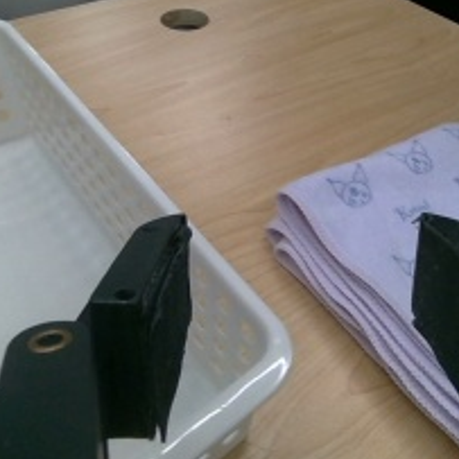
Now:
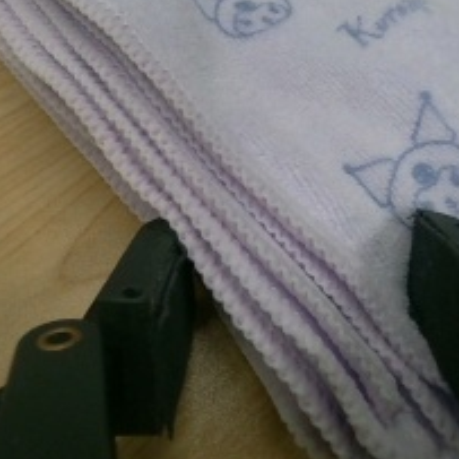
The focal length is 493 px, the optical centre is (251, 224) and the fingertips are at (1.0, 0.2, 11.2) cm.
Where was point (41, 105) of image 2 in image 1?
[326, 306]
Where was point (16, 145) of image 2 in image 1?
[316, 327]
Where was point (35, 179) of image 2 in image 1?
[326, 344]
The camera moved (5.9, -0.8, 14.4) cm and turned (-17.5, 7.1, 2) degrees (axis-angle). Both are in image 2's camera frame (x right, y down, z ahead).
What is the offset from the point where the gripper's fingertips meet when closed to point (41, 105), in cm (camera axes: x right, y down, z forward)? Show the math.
Match in image 1: (326, 306)
Lens distortion: small
With the camera's turn undone = (326, 306) rotated by (17.5, -7.1, -2) degrees = (264, 152)
Parallax in x = 264 - 41 = 223 px
Pixels from centre = 264 - 251 = 13 px
Depth = (focal length · move right - pixels from centre · move ahead) / parallax = (493 · 5.9 - 13 · 14.4) / 223 = (2908.7 - 187.2) / 223 = 2721.5 / 223 = 12.2 cm
Right of the camera = (x - centre x) · depth / focal length = (41 - 251) · 12.2 / 493 = -5.2 cm
Down from the camera = (y - centre y) · depth / focal length = (105 - 224) · 12.2 / 493 = -2.9 cm
Offset = (right, down, depth) - fingertips = (-5.2, -2.9, 12.2) - (1.0, 0.2, 11.2) = (-6.2, -3.1, 1.0) cm
Between the fingers? no
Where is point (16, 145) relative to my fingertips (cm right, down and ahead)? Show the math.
Match in image 1: (316, 327)
Lens distortion: small
With the camera's turn undone = (316, 327) rotated by (17.5, -7.1, -2) degrees = (254, 173)
Parallax in x = 254 - 16 = 238 px
Pixels from centre = 254 - 251 = 3 px
Depth = (focal length · move right - pixels from centre · move ahead) / parallax = (493 · 5.9 - 3 · 14.4) / 238 = (2908.7 - 43.2) / 238 = 2865.5 / 238 = 12.0 cm
Right of the camera = (x - centre x) · depth / focal length = (16 - 251) · 12.0 / 493 = -5.7 cm
Down from the camera = (y - centre y) · depth / focal length = (145 - 224) · 12.0 / 493 = -1.9 cm
Offset = (right, down, depth) - fingertips = (-5.7, -1.9, 12.0) - (1.0, 0.2, 11.2) = (-6.7, -2.1, 0.8) cm
Between the fingers? no
